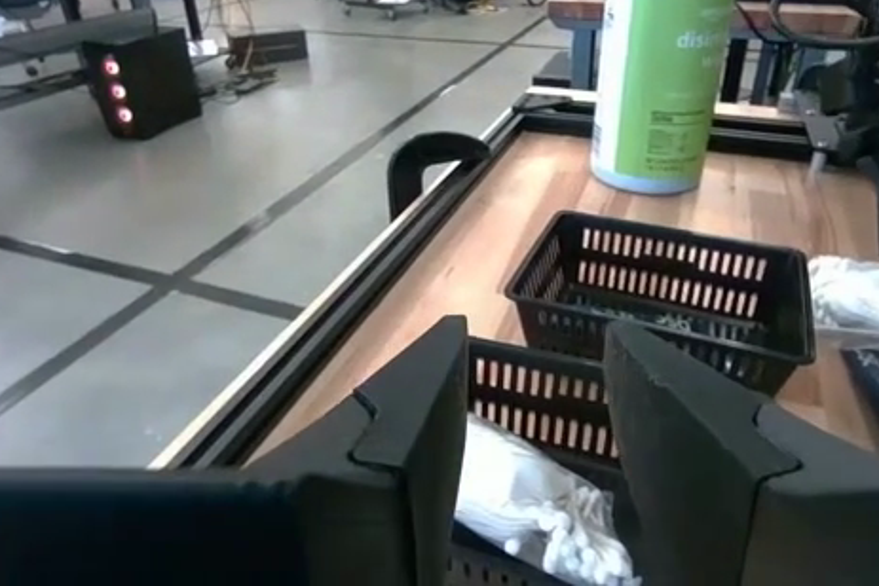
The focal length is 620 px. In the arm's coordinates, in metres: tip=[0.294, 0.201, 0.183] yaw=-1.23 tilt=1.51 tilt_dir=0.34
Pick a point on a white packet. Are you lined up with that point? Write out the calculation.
White packet: pixel (534, 509)
Spot straight below the gripper: below the picture
Error right in the picture ≈ 0.002 m
Error up in the picture ≈ 0.063 m
Picture right, in the arm's axes = (cos(yaw), sin(yaw)) = (cos(-1.23), sin(-1.23)) = (0.334, -0.942)
Picture up, in the arm's axes = (-sin(yaw), cos(yaw)) = (0.942, 0.334)
Move = error right · picture right + error up · picture up = 0.002 · (0.334, -0.942) + 0.063 · (0.942, 0.334) = (0.060, 0.019) m
Target = tip + move = (0.294, 0.201) + (0.060, 0.019) = (0.354, 0.220) m
Length of the move = √(0.060² + 0.019²) = 0.063 m
Lined up (within 0.02 m)? 0.063 ≥ 0.02, so no
